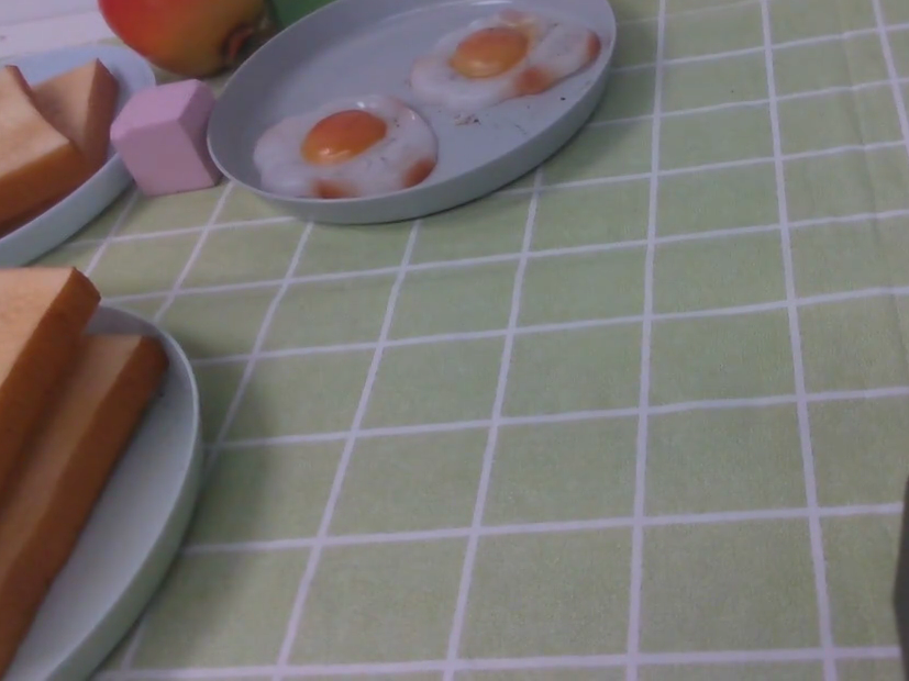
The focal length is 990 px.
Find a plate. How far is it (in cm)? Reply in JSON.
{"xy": [342, 56], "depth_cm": 50.0}
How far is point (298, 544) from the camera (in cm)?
29.7
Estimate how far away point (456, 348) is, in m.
0.341
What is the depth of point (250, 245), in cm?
40.9
